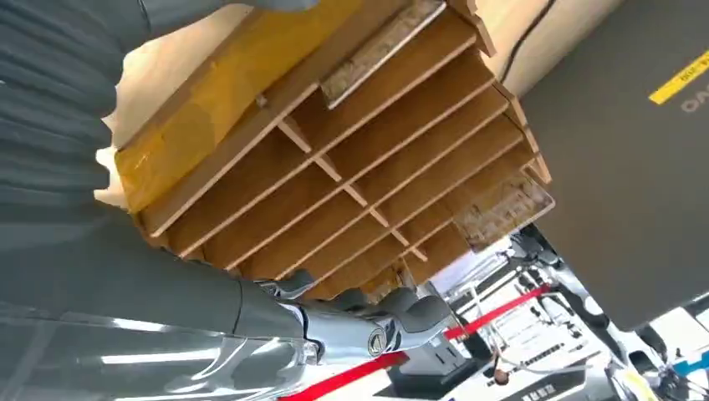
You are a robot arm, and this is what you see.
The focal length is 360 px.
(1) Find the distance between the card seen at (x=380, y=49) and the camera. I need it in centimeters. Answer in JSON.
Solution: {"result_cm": 15.8}
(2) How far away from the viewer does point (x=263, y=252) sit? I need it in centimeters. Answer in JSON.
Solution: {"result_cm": 24.7}
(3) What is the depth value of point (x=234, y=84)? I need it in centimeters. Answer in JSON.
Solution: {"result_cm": 19.9}
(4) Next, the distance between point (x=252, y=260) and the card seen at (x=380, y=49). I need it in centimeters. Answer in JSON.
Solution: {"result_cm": 16.2}
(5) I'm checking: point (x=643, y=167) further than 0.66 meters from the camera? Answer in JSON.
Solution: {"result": false}
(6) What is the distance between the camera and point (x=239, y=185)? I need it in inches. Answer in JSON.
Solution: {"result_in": 8.3}
